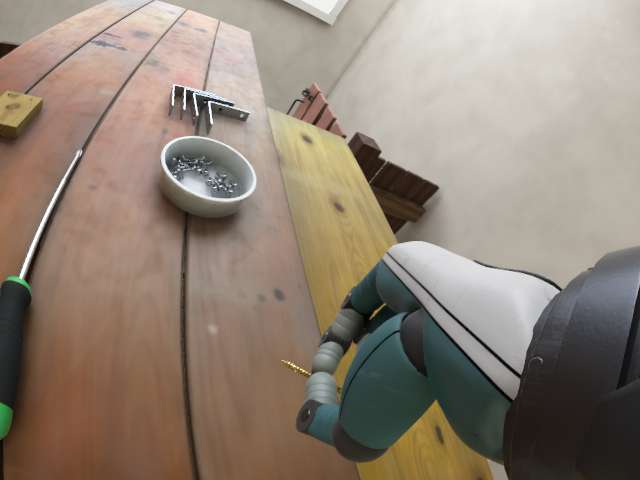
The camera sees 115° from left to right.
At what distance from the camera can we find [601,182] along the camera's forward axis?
2.431ft

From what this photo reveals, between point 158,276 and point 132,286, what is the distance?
2.2 cm

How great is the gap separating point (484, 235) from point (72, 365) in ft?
4.151

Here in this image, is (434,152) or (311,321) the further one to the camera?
(434,152)

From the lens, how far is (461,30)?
1322 millimetres

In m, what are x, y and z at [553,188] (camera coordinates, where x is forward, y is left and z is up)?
(0.898, -0.822, 0.181)

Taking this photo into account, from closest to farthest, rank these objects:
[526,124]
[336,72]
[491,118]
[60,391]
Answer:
[60,391]
[526,124]
[491,118]
[336,72]

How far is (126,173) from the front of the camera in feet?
0.811

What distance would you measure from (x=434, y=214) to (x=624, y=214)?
81.9 centimetres

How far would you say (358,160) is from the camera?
3.301ft

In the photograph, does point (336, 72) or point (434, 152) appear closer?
point (434, 152)

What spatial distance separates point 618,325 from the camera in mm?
29

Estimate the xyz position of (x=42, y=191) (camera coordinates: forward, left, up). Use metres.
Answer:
(0.183, 0.222, 0.039)

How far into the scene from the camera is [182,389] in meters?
0.166

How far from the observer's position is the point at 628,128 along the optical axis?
0.649 m

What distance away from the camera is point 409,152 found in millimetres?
1551

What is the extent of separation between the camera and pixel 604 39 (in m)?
0.684

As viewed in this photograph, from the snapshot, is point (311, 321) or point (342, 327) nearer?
point (342, 327)

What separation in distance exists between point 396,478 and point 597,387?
369 millimetres

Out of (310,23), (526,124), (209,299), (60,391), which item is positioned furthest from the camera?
(310,23)

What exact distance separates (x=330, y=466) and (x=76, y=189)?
0.286 m

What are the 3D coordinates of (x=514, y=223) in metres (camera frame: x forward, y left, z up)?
(1.019, -0.717, 0.061)

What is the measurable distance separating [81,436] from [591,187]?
1253 mm
